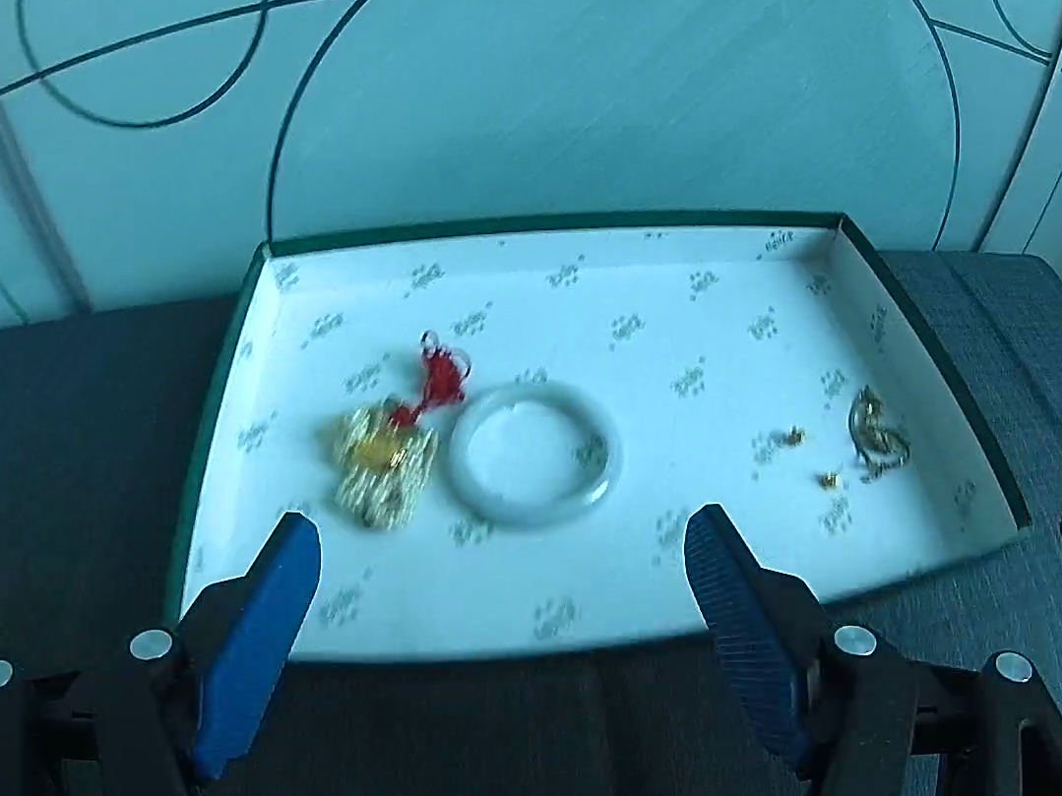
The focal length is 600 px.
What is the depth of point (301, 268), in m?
0.303
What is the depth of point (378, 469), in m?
0.229
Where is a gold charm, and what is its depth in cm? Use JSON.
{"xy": [384, 459], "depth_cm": 23.0}
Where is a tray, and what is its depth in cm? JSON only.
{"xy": [718, 335], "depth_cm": 29.0}
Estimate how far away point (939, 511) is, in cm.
21.7
